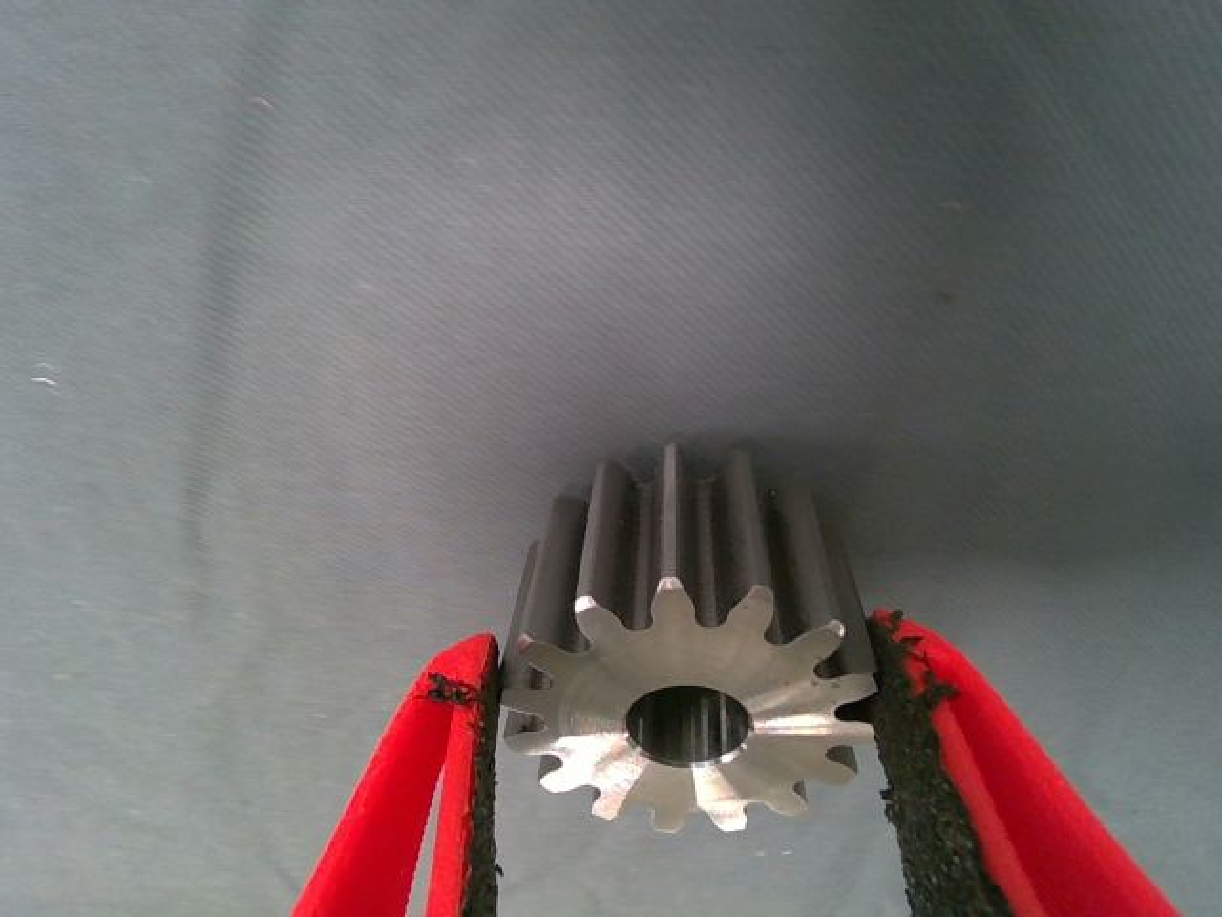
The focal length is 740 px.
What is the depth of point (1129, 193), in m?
0.09
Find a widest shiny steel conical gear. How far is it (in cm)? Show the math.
Pixel: (684, 606)
Endpoints: (515, 633), (868, 646)
Span in the image = √((868 - 515)² + (646 - 633)²) = 353 px
Actual span ≈ 4.1 cm
Distance = focal length × actual span / span in the image = 740 × 4.1 / 353 = 8.6 cm
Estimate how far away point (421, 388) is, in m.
0.10
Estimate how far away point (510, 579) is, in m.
0.12
